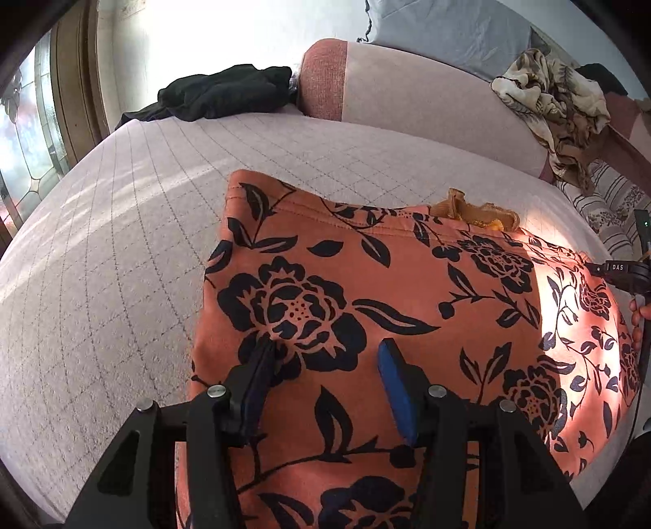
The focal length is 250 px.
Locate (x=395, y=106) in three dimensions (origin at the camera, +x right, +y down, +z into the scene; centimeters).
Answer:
(15.4, -37.7, 43.9)

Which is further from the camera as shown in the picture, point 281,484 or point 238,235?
point 238,235

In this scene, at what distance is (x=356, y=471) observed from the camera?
0.077 metres

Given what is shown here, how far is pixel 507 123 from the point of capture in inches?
16.68

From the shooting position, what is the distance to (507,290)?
148mm

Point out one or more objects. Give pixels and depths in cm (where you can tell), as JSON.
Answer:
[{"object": "pink bolster", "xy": [407, 102], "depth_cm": 43.1}, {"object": "bed", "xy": [122, 252], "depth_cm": 16.1}, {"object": "leaded-glass window", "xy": [29, 134]}]

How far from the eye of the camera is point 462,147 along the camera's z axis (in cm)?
48.2

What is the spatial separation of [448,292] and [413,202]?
14.0cm

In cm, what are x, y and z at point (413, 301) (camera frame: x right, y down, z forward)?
(5.1, 1.3, 13.8)

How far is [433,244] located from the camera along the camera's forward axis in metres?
0.175

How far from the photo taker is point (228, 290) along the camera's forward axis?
12.2 cm

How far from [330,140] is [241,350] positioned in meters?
0.345

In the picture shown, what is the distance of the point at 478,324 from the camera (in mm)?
129

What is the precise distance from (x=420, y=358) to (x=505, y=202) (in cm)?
34.5

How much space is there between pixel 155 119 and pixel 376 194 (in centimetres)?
53.2

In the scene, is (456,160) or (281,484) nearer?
(281,484)

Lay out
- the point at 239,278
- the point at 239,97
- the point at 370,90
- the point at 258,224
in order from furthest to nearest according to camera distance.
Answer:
the point at 370,90
the point at 239,97
the point at 258,224
the point at 239,278

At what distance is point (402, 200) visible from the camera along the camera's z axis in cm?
24.8
